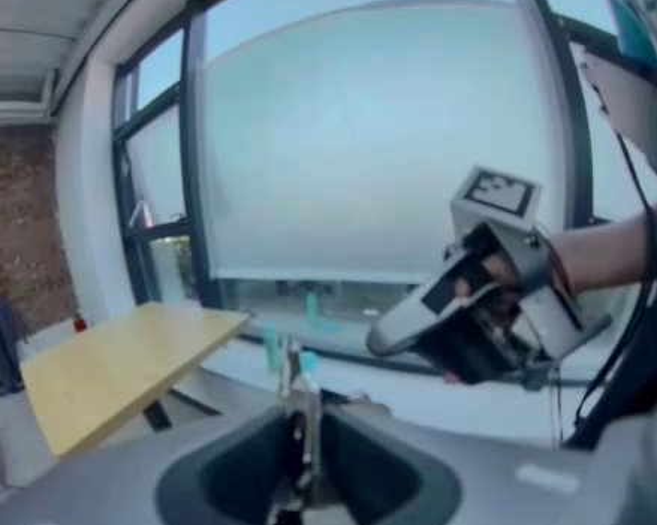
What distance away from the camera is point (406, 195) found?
0.885 meters

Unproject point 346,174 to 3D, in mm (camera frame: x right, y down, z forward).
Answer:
(78, -371, 937)

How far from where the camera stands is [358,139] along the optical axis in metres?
0.897

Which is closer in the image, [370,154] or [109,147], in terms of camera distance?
[370,154]

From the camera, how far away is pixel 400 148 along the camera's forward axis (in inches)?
33.75

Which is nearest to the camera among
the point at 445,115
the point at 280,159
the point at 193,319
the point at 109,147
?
the point at 193,319

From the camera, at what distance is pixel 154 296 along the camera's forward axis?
1645mm

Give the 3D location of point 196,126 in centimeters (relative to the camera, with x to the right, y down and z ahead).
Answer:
(-70.4, -78.9, 106.4)

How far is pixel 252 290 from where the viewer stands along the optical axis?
1257 mm

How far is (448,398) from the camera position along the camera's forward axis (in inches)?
29.09

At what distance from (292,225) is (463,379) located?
973 mm

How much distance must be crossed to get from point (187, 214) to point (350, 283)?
945mm

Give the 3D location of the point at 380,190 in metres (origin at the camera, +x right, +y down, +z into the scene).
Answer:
(0.213, -0.292, 0.910)

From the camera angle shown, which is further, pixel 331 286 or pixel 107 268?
pixel 107 268

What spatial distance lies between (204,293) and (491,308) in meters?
1.314

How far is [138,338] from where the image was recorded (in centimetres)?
52.8

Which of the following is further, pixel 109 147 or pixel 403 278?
pixel 109 147

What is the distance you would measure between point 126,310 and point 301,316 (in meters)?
1.551

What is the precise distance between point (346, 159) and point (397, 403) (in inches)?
38.91

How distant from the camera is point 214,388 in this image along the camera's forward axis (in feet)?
3.075

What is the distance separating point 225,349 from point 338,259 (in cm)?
79.4

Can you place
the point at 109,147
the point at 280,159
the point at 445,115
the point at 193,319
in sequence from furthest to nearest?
the point at 109,147, the point at 280,159, the point at 445,115, the point at 193,319

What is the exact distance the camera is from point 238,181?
1102 millimetres
